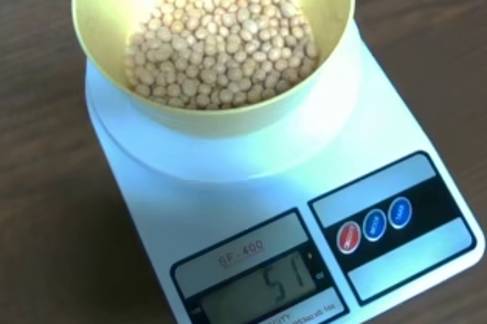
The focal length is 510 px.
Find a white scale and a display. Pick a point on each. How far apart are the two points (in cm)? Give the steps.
White scale: at (304, 220), depth ≈ 24.2 cm
Display: at (276, 282), depth ≈ 23.5 cm
Offset in the image plane ≈ 3.2 cm
Depth offset = 24.2 - 23.5 = 0.7 cm
Total distance = √(offset in the image plane² + depth offset²) = √(3.2² + 0.7²) = 3.3 cm
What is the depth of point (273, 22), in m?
0.249
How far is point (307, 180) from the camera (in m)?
0.248
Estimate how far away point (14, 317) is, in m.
0.246
